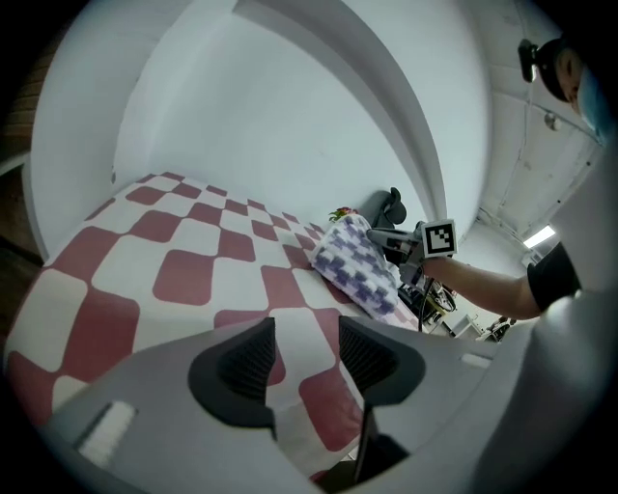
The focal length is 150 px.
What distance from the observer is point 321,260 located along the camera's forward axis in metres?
0.291

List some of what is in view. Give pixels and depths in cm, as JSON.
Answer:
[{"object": "towel", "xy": [357, 265], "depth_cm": 28.4}]

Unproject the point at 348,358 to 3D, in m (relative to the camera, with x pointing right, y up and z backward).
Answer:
(0.026, -0.077, -0.083)

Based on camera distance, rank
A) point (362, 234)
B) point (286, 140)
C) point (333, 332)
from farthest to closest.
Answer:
point (286, 140) > point (362, 234) > point (333, 332)

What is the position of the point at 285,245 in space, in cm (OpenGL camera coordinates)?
(-5.8, 0.1, -34.7)

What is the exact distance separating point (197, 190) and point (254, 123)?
0.288 meters

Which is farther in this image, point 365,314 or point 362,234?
point 362,234

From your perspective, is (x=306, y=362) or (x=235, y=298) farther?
(x=235, y=298)

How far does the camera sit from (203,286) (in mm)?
147

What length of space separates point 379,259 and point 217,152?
1.901 ft

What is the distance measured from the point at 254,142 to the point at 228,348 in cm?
56.4

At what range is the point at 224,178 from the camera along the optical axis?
448mm

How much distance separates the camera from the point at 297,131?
1.484 ft

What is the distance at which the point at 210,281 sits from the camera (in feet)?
0.518

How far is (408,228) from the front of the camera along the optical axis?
123.7 centimetres

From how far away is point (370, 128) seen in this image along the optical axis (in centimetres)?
53.8

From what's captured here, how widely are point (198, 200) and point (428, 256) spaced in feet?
1.661

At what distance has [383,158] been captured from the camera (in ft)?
2.183
